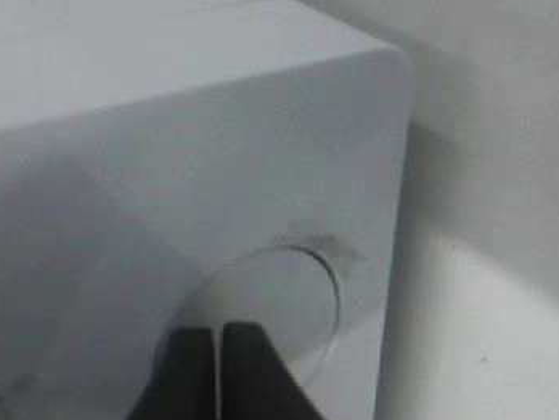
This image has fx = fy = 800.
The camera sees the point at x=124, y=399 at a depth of 11.9 cm.
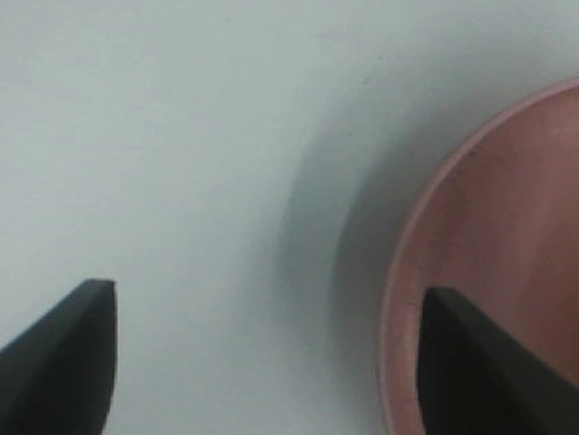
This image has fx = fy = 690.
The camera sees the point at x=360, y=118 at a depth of 27.0 cm.
